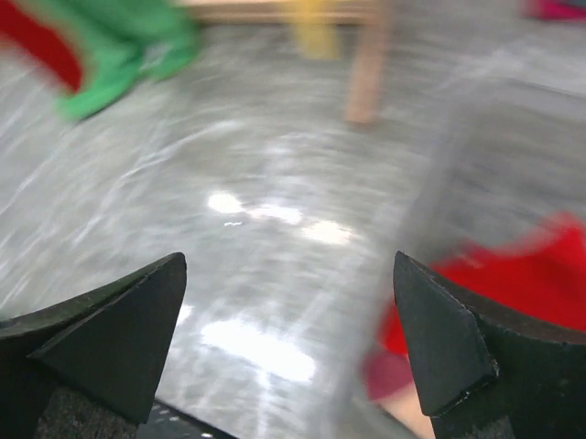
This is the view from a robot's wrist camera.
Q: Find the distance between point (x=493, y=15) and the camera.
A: 37.0 centimeters
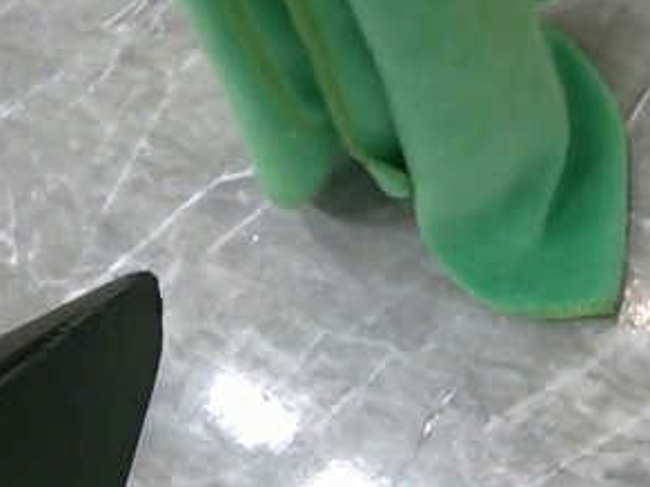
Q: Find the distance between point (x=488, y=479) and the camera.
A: 36.1 centimeters
